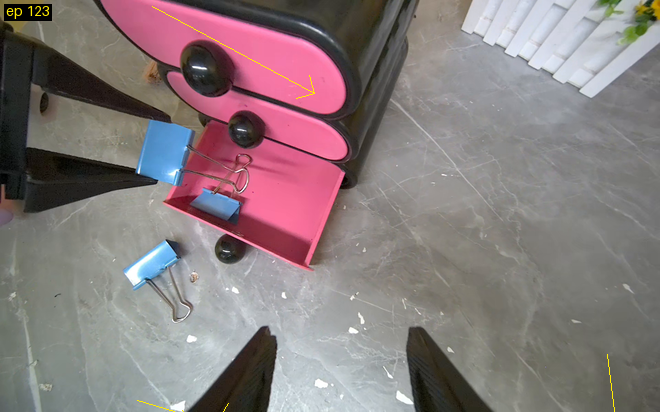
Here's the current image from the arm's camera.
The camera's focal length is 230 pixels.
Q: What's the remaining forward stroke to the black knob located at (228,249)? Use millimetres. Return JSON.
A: {"value_mm": 130}
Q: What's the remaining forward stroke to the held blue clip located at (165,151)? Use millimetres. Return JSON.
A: {"value_mm": 139}
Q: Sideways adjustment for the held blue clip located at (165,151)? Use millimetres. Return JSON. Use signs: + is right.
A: {"right_mm": -153}
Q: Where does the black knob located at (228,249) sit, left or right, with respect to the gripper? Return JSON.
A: {"value": "left"}
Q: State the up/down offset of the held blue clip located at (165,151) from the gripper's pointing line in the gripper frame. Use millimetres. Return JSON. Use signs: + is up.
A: {"up_mm": 37}
